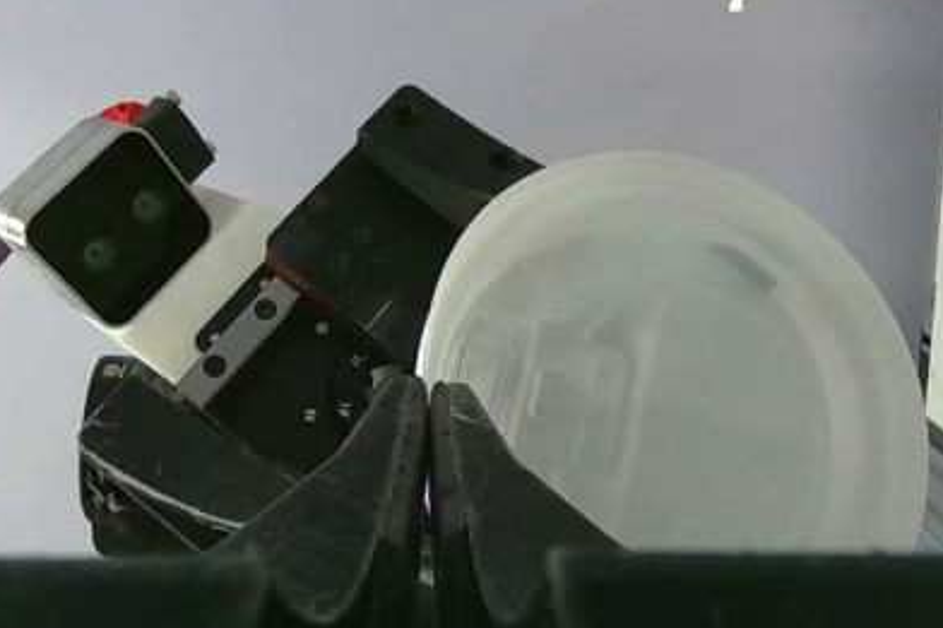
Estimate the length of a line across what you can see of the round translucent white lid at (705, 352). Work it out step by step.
Physical size ~ 8.2 cm
Endpoints: (422, 352), (908, 352)
Size in the image = 908 - 422 = 486 px
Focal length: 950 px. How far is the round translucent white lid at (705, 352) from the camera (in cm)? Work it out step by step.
Distance from the camera = focal length * physical size / size in the image = 950 * 8.2 / 486 = 16.0 cm
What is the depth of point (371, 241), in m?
0.258
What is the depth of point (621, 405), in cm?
16.0
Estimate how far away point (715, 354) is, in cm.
16.2
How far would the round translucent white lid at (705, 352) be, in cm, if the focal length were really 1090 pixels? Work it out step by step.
Distance from the camera = focal length * physical size / size in the image = 1090 * 8.2 / 486 = 18.4 cm
